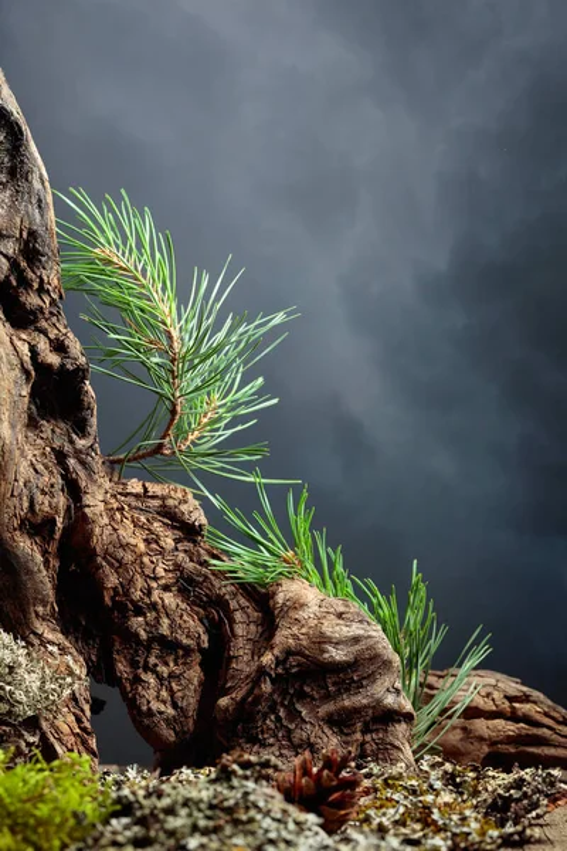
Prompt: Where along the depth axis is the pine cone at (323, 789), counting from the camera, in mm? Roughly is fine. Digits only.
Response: 525

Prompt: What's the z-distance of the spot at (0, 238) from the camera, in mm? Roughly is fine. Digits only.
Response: 668

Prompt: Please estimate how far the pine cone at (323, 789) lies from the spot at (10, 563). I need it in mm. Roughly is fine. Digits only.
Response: 250

